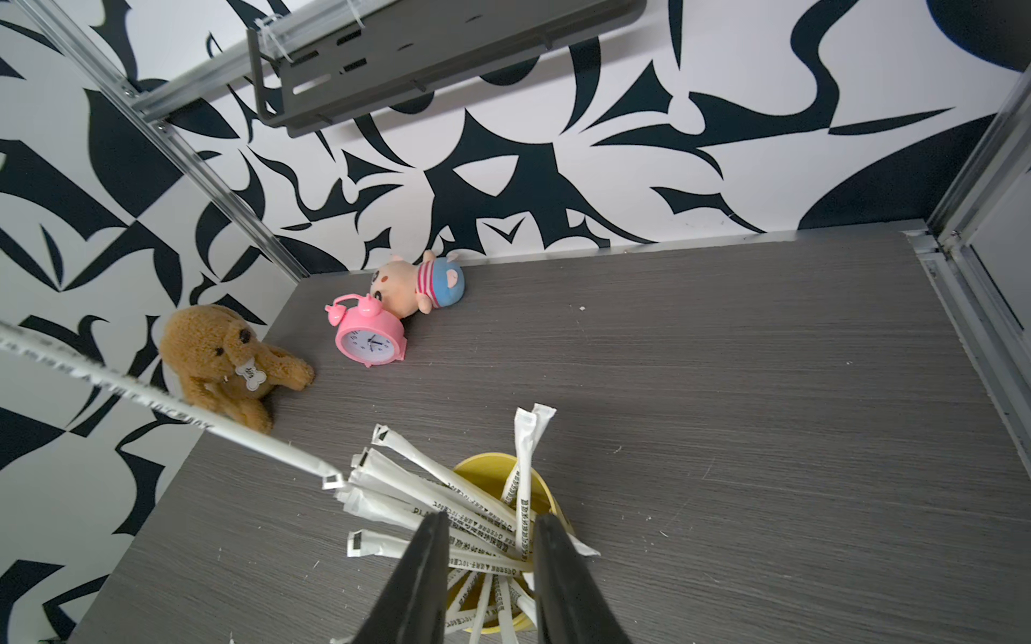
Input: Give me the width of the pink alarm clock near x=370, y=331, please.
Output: About 10.2 cm.
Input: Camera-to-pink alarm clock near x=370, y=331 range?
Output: About 56.9 cm.
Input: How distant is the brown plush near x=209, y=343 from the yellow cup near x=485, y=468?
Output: About 47.0 cm.
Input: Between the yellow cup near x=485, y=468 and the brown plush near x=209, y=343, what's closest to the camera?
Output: The yellow cup.
